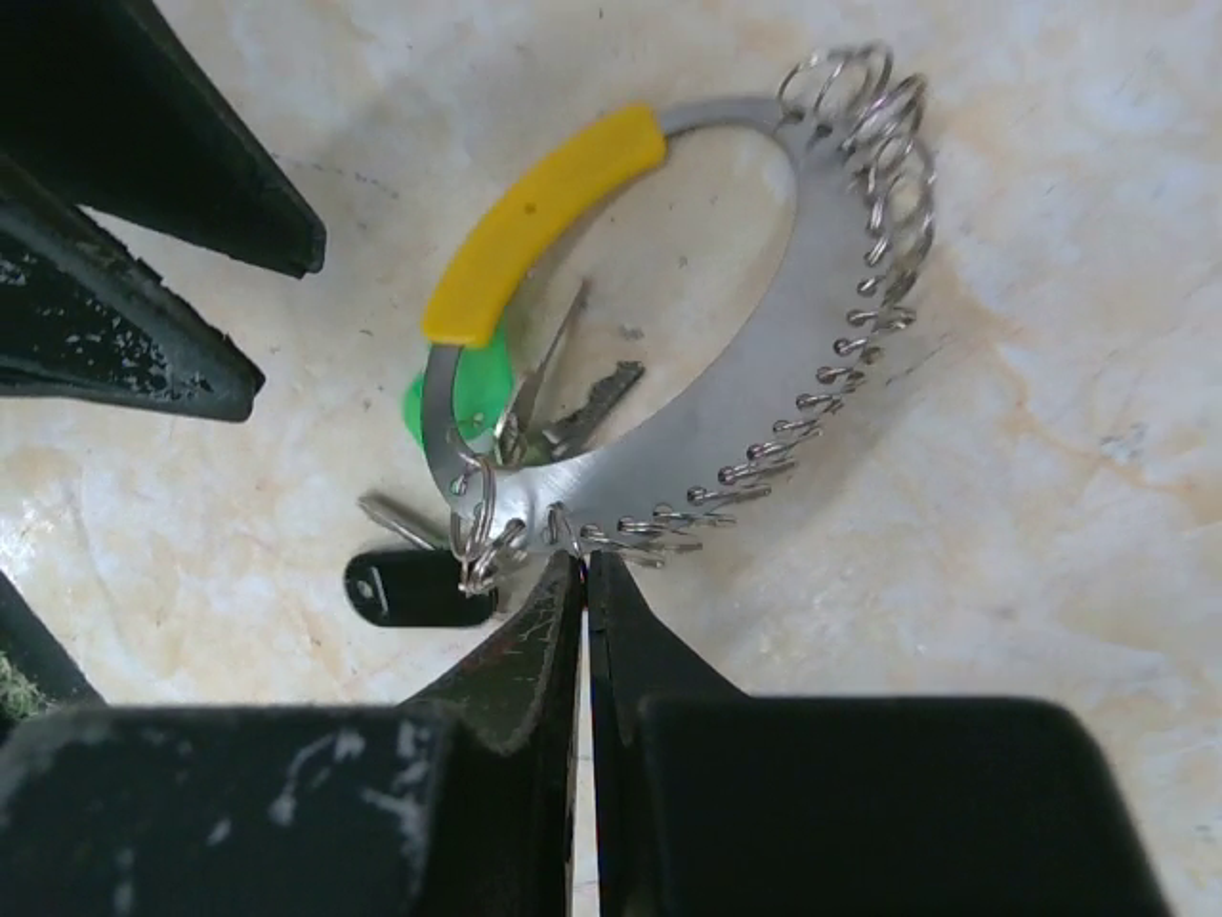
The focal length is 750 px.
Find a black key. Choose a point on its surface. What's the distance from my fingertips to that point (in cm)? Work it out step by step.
Where the fingertips would meet: pixel (592, 566), depth: about 14.9 cm
Black key: pixel (401, 587), depth: about 20.2 cm
Ahead = object depth - fingertip depth = 20.2 - 14.9 = 5.3 cm
Right of the fingertips: about -5.3 cm
Down from the fingertips: about 1.3 cm
Total distance = sqrt(ahead^2 + right^2 + down^2) = sqrt(5.3^2 + (-5.3)^2 + 1.3^2) = 7.6 cm
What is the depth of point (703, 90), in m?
0.192
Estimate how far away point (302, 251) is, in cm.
15.3
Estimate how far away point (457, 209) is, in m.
0.199
